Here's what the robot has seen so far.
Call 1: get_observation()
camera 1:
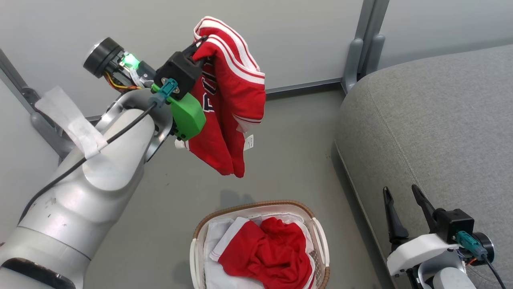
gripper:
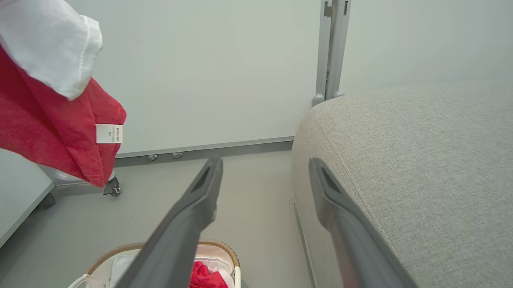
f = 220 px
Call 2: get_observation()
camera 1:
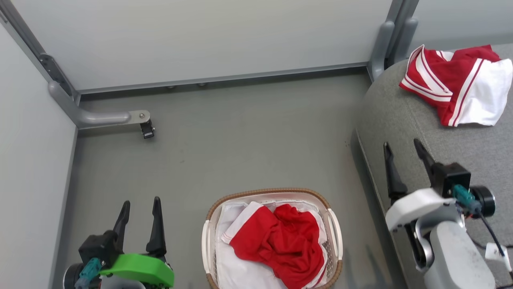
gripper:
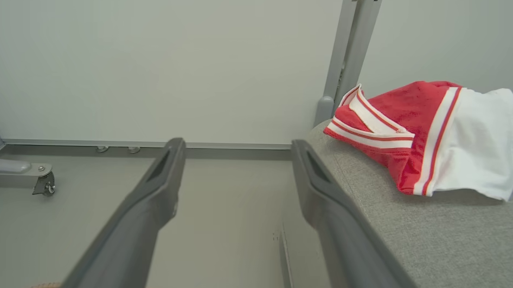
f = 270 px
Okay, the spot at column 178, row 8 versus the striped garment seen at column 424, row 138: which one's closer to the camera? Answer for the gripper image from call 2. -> the striped garment seen at column 424, row 138
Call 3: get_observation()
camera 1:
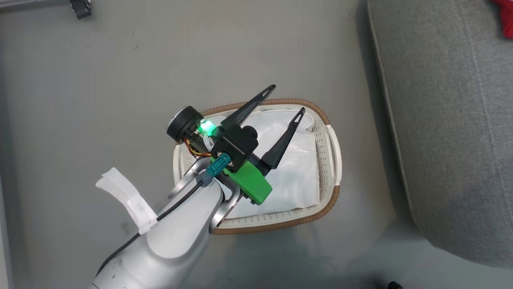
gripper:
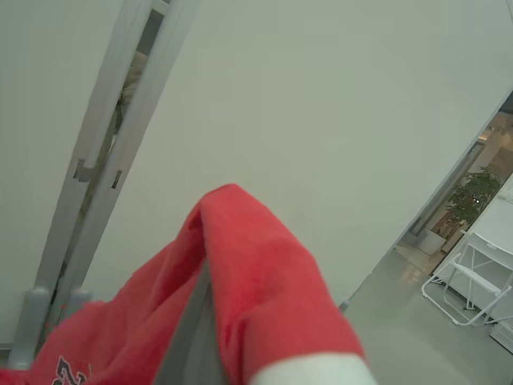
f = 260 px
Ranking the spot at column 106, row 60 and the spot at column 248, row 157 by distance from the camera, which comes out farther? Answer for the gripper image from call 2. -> the spot at column 248, row 157
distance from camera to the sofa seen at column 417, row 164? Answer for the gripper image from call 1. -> 25 cm
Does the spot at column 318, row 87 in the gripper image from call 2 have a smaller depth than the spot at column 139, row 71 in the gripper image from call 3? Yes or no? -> no
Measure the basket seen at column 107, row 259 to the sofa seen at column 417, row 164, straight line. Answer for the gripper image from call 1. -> 55 cm
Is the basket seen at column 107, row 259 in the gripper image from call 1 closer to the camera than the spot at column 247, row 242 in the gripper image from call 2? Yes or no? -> yes
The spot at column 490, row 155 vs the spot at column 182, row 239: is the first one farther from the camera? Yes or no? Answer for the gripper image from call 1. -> yes
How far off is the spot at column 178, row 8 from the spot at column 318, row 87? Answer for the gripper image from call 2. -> 38 cm
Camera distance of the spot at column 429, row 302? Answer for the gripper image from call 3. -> 219 cm
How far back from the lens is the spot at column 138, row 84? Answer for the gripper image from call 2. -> 67 cm
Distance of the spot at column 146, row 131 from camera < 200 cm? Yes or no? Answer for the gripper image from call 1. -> yes
